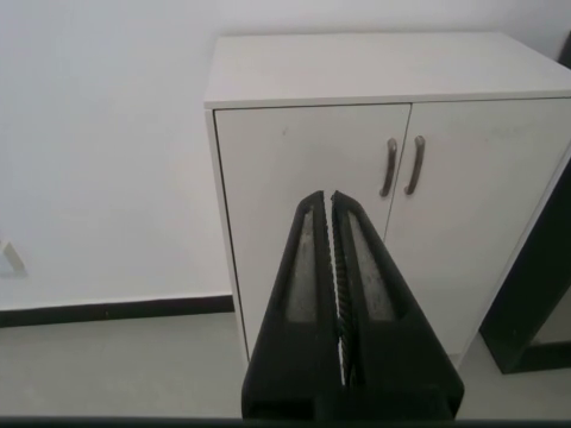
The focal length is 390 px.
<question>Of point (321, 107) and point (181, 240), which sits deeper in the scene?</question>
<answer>point (181, 240)</answer>
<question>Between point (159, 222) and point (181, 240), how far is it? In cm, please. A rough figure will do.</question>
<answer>7</answer>
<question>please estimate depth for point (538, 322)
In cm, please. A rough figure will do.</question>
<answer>75</answer>
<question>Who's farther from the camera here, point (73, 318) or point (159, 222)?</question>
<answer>point (73, 318)</answer>
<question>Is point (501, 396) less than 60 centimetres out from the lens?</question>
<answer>no</answer>
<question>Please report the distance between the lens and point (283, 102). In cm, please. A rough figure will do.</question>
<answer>41</answer>
